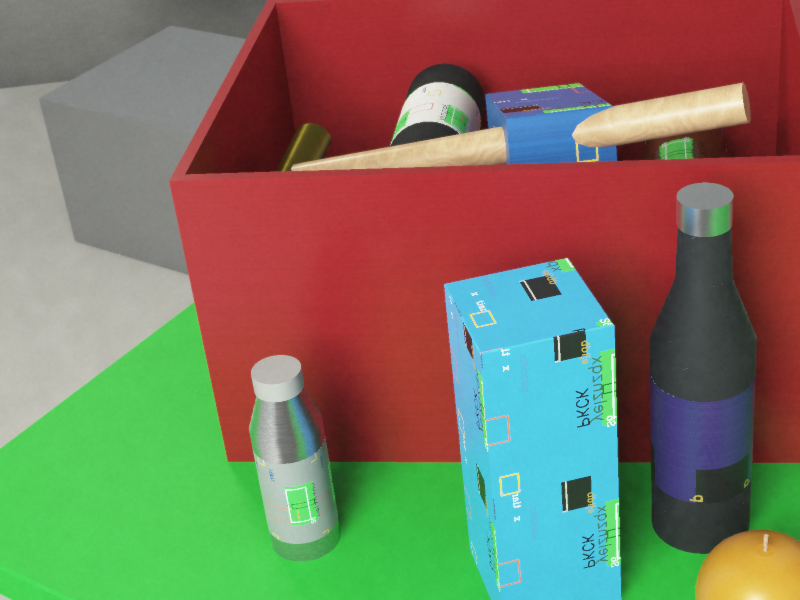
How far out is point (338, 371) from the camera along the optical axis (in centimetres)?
94.8

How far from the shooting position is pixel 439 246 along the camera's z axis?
886 mm

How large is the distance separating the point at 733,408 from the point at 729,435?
1.9 centimetres

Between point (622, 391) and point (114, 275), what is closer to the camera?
point (622, 391)

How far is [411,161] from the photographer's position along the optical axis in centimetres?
95.3

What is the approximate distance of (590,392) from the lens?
76.6cm

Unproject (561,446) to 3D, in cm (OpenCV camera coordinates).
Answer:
(8.7, 7.9, 78.0)

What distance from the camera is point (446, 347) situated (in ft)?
3.039

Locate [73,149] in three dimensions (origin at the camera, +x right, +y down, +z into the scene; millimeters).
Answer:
(-598, -275, 2650)

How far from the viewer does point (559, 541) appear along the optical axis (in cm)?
81.5

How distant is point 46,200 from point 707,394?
233.8cm

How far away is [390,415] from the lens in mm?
962

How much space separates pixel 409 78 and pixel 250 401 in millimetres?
319

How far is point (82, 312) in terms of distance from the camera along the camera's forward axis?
257.4cm

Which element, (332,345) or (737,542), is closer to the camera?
(737,542)

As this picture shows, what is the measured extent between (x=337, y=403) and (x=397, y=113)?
0.301 m

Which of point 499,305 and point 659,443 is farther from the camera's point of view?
point 659,443
